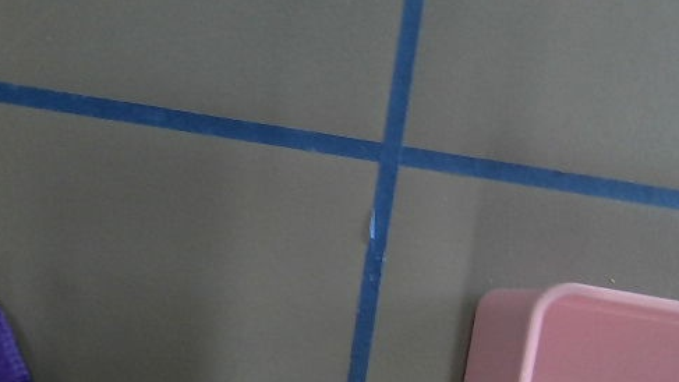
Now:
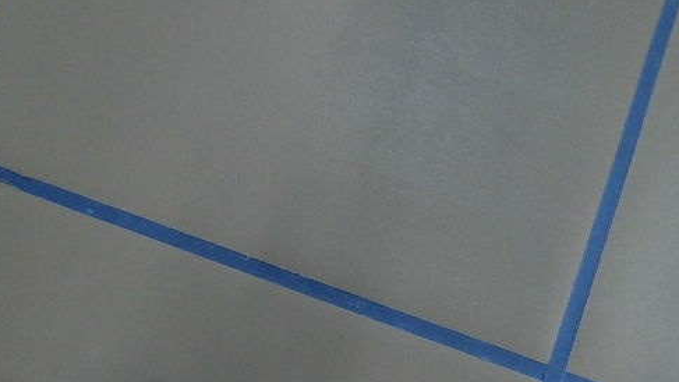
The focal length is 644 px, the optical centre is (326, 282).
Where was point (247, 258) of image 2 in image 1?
[16, 88]
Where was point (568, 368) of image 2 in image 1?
[404, 143]
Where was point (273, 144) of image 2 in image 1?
out of view
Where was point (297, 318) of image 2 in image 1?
[92, 147]
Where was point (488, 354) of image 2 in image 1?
[315, 145]
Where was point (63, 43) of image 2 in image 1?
out of view
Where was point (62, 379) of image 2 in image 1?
out of view
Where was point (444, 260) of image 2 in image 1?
[245, 45]
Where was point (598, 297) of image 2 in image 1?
[428, 54]
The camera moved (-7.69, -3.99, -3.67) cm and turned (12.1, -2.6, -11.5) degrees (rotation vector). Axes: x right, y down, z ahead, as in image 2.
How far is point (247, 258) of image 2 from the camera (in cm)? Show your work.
Match in image 1: (16, 88)
Lens distortion: small
With the camera's turn undone = (16, 88) rotated by (-12.1, 2.6, 11.5) degrees = (93, 180)
Disparity in x = 93 - 247 = -154 px
Pixels from centre = 93 - 326 = -233 px
Depth = (focal length × move right - pixels from centre × move ahead) / disparity = (644 × (-7.69) - (-233) × (-3.67)) / (-154) = (-4952.36 - 855.11) / (-154) = -5807.47 / (-154) = 37.7 cm
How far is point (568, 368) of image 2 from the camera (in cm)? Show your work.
Match in image 1: (404, 143)
Lens distortion: small
With the camera's turn undone = (404, 143) rotated by (-12.1, 2.6, 11.5) degrees = (444, 301)
Disparity in x = 444 - 568 = -124 px
Pixels from centre = 444 - 326 = 118 px
Depth = (focal length × move right - pixels from centre × move ahead) / disparity = (644 × (-7.69) - 118 × (-3.67)) / (-124) = (-4952.36 - (-433.06)) / (-124) = -4519.3 / (-124) = 36.4 cm
